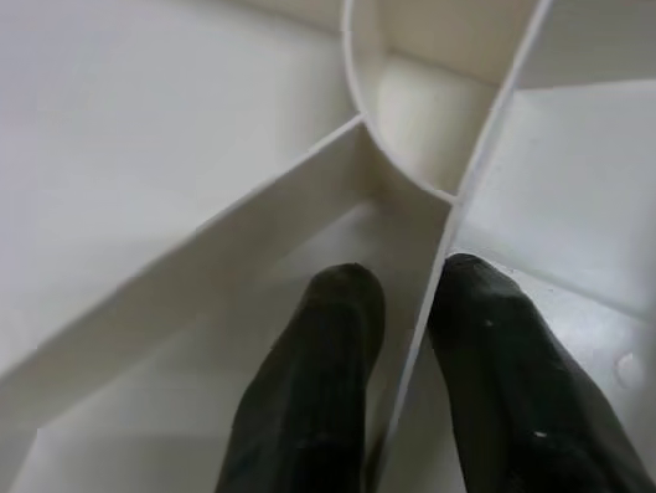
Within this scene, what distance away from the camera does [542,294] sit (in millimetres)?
102

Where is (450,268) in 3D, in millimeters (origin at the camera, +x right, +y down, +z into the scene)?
(20, 4, 83)

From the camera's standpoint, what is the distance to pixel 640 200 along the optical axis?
10.3 centimetres

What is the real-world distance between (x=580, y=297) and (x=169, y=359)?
0.091m

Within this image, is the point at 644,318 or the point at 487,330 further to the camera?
the point at 644,318

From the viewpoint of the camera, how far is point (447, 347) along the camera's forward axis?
7.8 centimetres

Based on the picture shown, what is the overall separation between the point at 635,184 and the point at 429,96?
4.9 centimetres

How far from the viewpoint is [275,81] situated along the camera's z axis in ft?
0.405

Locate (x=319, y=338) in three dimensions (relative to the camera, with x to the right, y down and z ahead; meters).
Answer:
(-0.001, 0.013, 0.069)

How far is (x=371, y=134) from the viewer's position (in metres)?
0.104

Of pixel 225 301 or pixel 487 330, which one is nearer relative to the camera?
pixel 487 330

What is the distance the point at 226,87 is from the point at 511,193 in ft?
0.244

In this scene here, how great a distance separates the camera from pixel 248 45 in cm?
13.0

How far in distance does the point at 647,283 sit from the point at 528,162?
0.035 m

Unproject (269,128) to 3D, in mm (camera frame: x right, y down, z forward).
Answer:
(-13, -27, 119)

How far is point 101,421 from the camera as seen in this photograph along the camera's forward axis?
0.391 ft

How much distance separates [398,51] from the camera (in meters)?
0.122

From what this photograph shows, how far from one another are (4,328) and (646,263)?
0.141 meters

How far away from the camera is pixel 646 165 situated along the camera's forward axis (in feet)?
0.345

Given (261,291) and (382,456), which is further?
(261,291)

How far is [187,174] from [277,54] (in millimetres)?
37
